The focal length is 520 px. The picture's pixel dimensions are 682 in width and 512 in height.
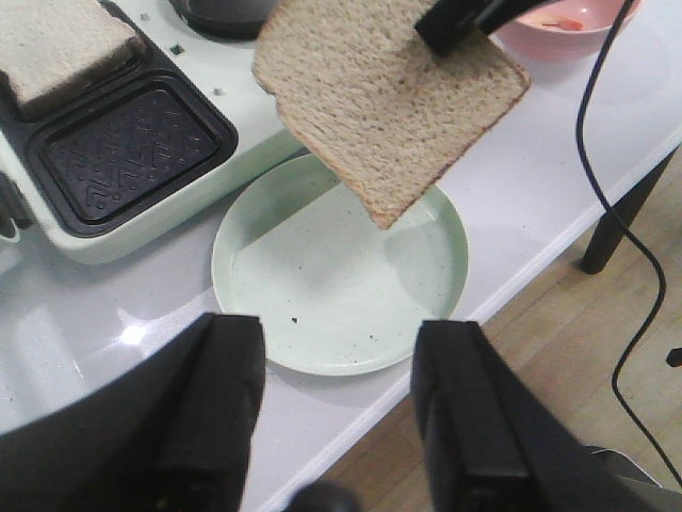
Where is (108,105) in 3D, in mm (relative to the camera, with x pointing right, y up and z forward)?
(-186, 101, 418)

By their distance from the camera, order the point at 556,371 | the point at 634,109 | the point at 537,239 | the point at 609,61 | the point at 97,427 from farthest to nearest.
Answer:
the point at 556,371, the point at 609,61, the point at 634,109, the point at 537,239, the point at 97,427

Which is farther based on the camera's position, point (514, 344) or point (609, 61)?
point (514, 344)

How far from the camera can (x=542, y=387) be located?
1.08 meters

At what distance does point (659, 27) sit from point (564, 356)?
778mm

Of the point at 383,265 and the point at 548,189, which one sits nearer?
the point at 383,265

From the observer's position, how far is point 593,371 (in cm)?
109.5

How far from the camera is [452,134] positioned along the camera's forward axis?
26.8 cm

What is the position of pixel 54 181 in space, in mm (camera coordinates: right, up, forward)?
(-206, 36, 379)

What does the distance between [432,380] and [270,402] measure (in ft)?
0.88

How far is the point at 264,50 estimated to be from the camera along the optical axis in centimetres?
29.7

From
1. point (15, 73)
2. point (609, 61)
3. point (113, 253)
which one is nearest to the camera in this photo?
point (113, 253)

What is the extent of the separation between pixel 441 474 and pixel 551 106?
44.3 cm

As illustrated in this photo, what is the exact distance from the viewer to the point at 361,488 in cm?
99.3

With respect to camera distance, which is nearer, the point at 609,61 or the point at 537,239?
the point at 537,239

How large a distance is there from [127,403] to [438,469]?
0.167 ft

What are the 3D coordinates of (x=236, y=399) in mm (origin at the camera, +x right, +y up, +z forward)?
(-17, -28, 87)

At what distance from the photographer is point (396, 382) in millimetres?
344

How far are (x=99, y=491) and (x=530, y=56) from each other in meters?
0.49

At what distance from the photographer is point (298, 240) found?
0.40 m

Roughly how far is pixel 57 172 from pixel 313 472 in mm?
277

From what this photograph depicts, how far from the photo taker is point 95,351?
0.37 m

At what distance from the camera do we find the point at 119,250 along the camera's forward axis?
36.4cm
